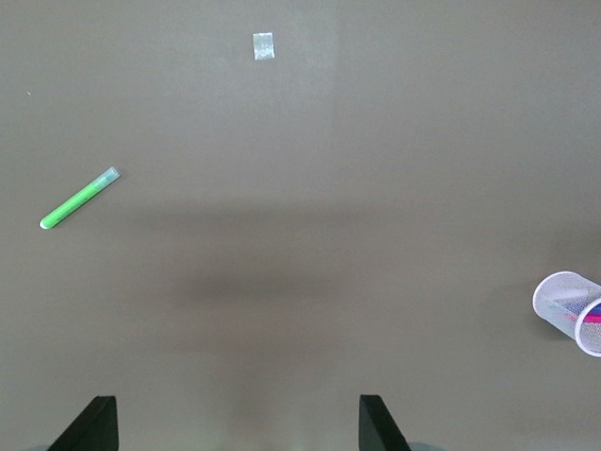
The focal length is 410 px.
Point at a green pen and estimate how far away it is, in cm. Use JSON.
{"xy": [109, 175], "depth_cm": 54.9}
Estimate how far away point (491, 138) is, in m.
0.541
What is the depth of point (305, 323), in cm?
62.3
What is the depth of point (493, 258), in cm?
59.3
